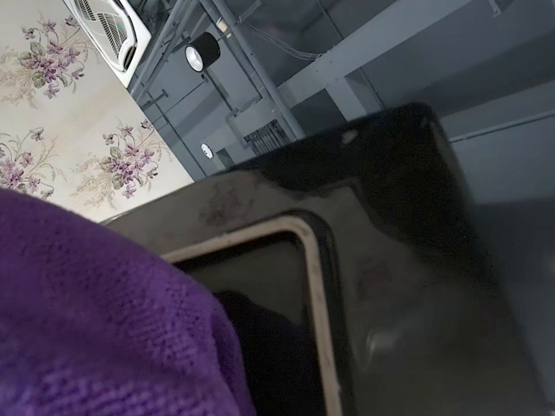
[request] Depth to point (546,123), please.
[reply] 1.906 m
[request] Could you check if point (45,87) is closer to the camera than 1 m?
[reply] yes
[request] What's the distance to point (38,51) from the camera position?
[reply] 0.614 m
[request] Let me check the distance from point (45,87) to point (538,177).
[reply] 2.071 m
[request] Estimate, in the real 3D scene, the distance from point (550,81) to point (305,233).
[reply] 2.372 m
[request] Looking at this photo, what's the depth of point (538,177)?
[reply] 2.052 m
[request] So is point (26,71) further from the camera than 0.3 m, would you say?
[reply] yes
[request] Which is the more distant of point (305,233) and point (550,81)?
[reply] point (550,81)
